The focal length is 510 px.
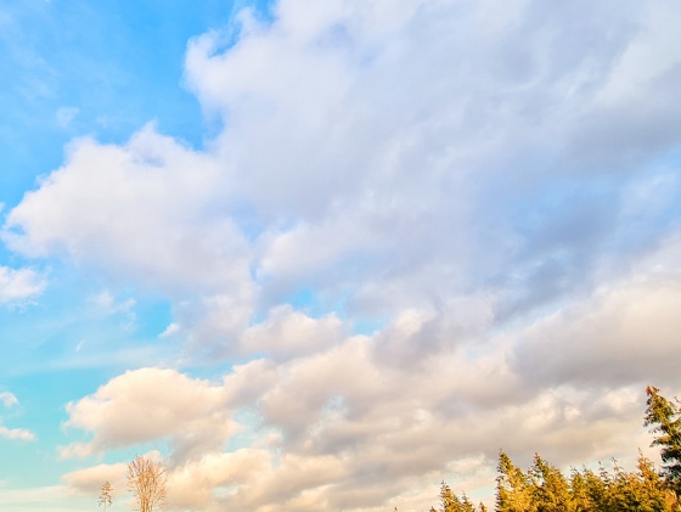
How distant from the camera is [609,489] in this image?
60.4 metres

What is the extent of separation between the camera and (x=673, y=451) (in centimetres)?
3996

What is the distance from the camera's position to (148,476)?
54.9 m

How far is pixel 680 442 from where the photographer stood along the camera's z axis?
1570 inches
